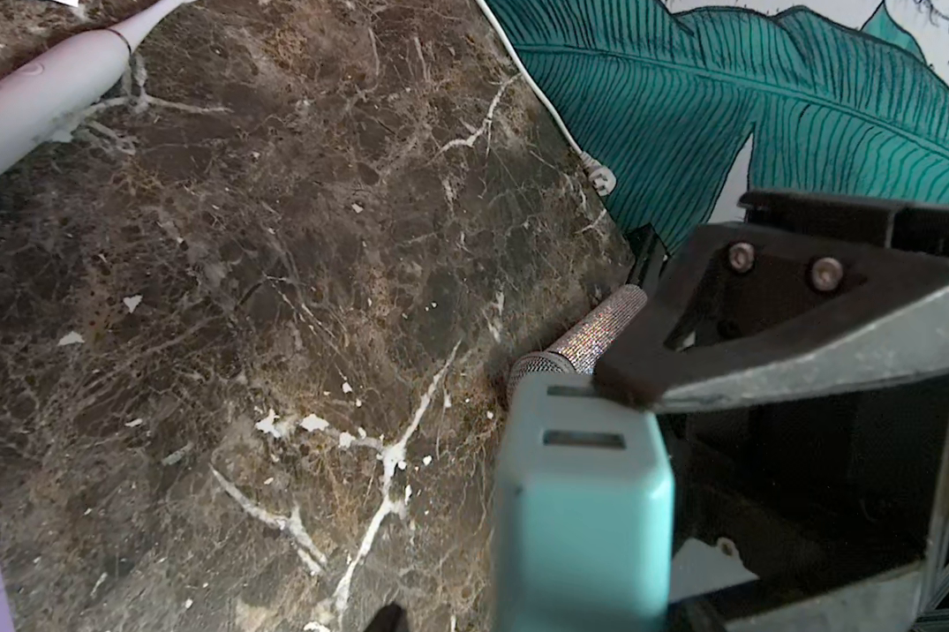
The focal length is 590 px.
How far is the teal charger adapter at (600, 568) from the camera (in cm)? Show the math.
True size ~ 2.4 cm
Edges: (491, 562), (670, 572)
Size in the image = sqrt((670 - 491)**2 + (572 - 562)**2) = 179 px
Distance from the camera = focal length * true size / size in the image = 590 * 2.4 / 179 = 7.9 cm
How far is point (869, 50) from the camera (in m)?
0.598
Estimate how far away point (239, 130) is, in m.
0.340
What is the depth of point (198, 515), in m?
0.257
